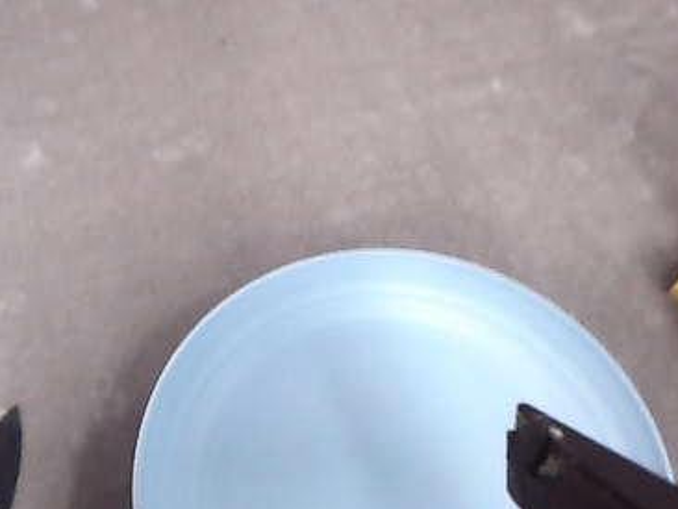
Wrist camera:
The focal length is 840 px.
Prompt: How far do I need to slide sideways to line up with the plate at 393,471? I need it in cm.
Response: right 5.1cm

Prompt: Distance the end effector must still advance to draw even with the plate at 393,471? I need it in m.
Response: 0.172m

